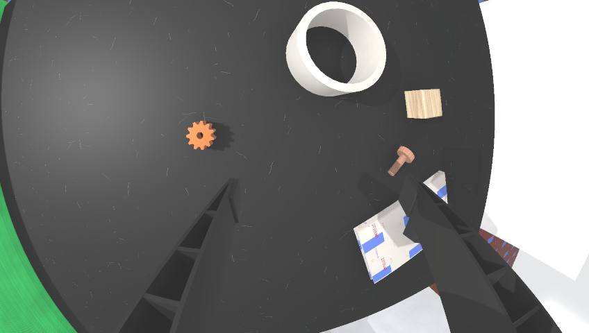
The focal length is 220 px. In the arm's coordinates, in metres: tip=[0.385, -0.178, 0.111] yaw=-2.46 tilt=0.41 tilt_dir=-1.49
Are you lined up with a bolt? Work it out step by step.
Bolt: pixel (403, 157)
Going straight down, the gripper lands at: (280, 151)
Error right in the image ≈ 0.153 m
Error up in the image ≈ -0.012 m
Image right, in the arm's axes = (cos(yaw), sin(yaw)) = (cos(-2.46), sin(-2.46)) = (-0.777, -0.630)
Image up, in the arm's axes = (-sin(yaw), cos(yaw)) = (0.630, -0.777)
Move = error right × image right + error up × image up = 0.153 × (-0.777, -0.630) + (-0.012) × (0.630, -0.777) = (-0.126, -0.087) m
New position = tip + move = (0.385, -0.178) + (-0.126, -0.087) = (0.259, -0.265) m
Length of the move = √((-0.126)² + (-0.087)²) = 0.153 m
Lined up (within 0.02 m)? 0.153 ≥ 0.02, so no
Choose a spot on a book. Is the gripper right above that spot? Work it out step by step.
Book: pixel (390, 236)
Going straight down, the gripper lands at: (280, 151)
Error right in the image ≈ 0.151 m
Error up in the image ≈ -0.126 m
Image right, in the arm's axes = (cos(yaw), sin(yaw)) = (cos(-2.46), sin(-2.46)) = (-0.777, -0.630)
Image up, in the arm's axes = (-sin(yaw), cos(yaw)) = (0.630, -0.777)
Move = error right × image right + error up × image up = 0.151 × (-0.777, -0.630) + (-0.126) × (0.630, -0.777) = (-0.197, 0.003) m
New position = tip + move = (0.385, -0.178) + (-0.197, 0.003) = (0.188, -0.175) m
Length of the move = √((-0.197)² + 0.003²) = 0.197 m
Lined up (within 0.02 m)? 0.197 ≥ 0.02, so no
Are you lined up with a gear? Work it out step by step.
Gear: pixel (197, 136)
Going straight down, the gripper lands at: (280, 151)
Error right in the image ≈ -0.082 m
Error up in the image ≈ 0.021 m
Image right, in the arm's axes = (cos(yaw), sin(yaw)) = (cos(-2.46), sin(-2.46)) = (-0.777, -0.630)
Image up, in the arm's axes = (-sin(yaw), cos(yaw)) = (0.630, -0.777)
Move = error right × image right + error up × image up = -0.082 × (-0.777, -0.630) + 0.021 × (0.630, -0.777) = (0.077, 0.035) m
New position = tip + move = (0.385, -0.178) + (0.077, 0.035) = (0.462, -0.143) m
Length of the move = √(0.077² + 0.035²) = 0.085 m
Lined up (within 0.02 m)? 0.085 ≥ 0.02, so no
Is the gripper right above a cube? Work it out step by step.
Cube: pixel (423, 103)
Going straight down, the gripper lands at: (280, 151)
Error right in the image ≈ 0.168 m
Error up in the image ≈ 0.056 m
Image right, in the arm's axes = (cos(yaw), sin(yaw)) = (cos(-2.46), sin(-2.46)) = (-0.777, -0.630)
Image up, in the arm's axes = (-sin(yaw), cos(yaw)) = (0.630, -0.777)
Move = error right × image right + error up × image up = 0.168 × (-0.777, -0.630) + 0.056 × (0.630, -0.777) = (-0.095, -0.149) m
New position = tip + move = (0.385, -0.178) + (-0.095, -0.149) = (0.290, -0.327) m
Length of the move = √((-0.095)² + (-0.149)²) = 0.177 m
Lined up (within 0.02 m)? 0.177 ≥ 0.02, so no
